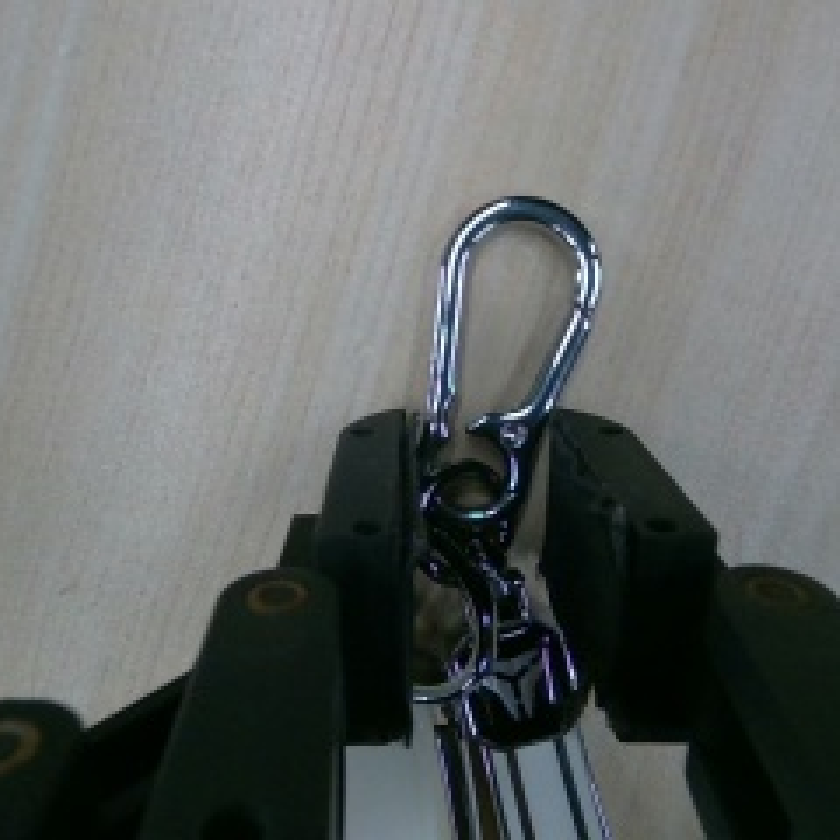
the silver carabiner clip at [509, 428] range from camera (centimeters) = 9.2
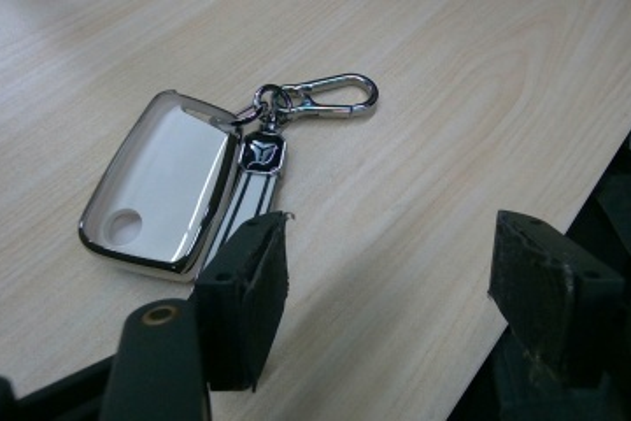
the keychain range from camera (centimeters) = 13.2
